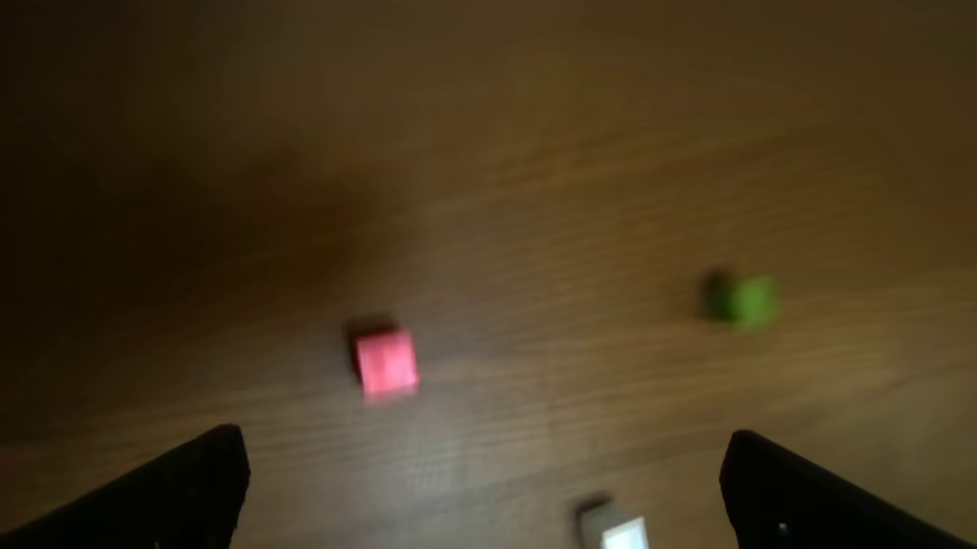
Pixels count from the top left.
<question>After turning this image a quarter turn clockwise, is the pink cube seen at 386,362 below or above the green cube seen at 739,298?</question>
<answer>Above.</answer>
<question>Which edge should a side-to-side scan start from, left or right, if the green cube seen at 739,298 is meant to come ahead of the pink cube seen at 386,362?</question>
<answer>Right.</answer>
